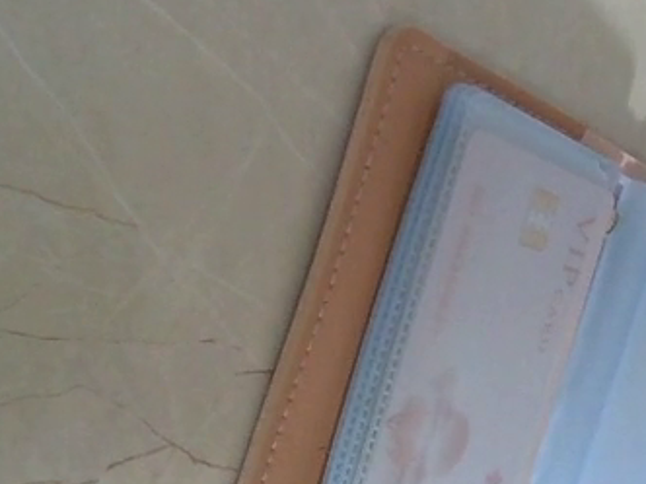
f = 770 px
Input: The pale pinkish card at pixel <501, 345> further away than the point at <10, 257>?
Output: yes
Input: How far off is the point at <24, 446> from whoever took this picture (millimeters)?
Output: 107 millimeters
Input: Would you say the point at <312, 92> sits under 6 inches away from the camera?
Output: yes
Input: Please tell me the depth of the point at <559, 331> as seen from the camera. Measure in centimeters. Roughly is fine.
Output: 16 centimeters
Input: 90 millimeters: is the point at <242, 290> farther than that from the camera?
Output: yes
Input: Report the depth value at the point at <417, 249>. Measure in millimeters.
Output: 130 millimeters
